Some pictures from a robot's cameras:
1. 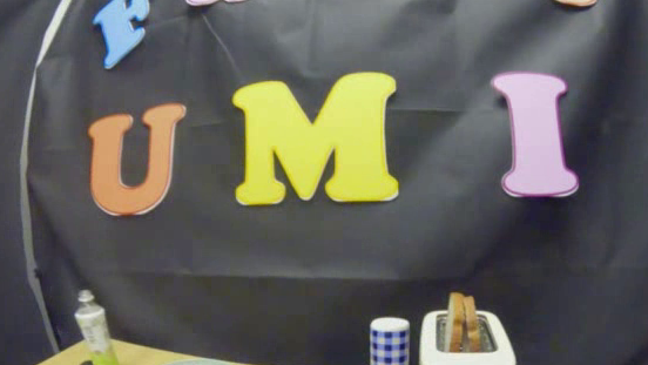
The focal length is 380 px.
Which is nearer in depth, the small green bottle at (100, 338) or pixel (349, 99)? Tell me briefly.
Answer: The small green bottle at (100, 338) sits closer.
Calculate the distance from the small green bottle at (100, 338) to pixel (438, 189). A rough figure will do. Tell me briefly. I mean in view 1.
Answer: Around 73 cm, point to point.
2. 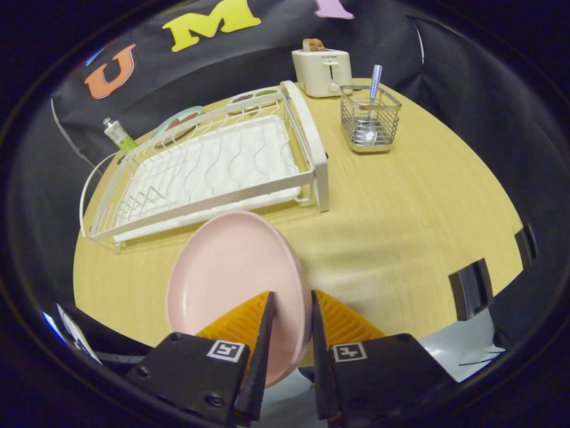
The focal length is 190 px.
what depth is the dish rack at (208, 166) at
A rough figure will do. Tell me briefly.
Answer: Depth: 31 cm.
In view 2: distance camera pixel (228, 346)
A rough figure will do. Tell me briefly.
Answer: Roughly 6 cm from the viewpoint.
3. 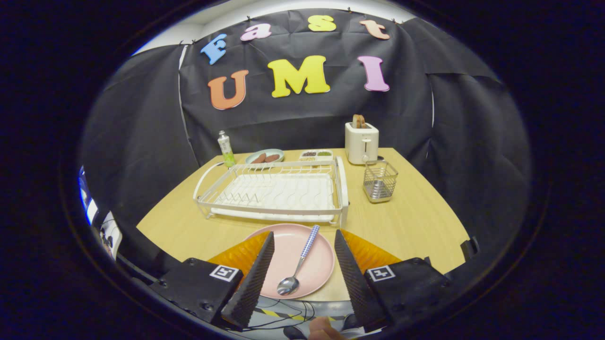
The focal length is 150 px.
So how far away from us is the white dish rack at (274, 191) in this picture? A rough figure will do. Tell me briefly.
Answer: 48 cm or so.
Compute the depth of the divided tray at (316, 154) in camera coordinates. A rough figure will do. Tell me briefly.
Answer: Estimated at 73 cm.
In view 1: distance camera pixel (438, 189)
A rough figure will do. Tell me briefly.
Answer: 70 cm or so.
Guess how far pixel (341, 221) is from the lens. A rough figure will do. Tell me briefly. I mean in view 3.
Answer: I'd say 32 cm.
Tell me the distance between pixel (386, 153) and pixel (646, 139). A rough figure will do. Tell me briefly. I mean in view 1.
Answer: Straight line: 57 cm.
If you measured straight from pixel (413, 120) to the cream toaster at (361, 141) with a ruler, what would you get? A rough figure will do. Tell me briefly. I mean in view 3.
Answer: Looks like 56 cm.
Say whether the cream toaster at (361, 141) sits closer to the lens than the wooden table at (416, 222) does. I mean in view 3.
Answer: No
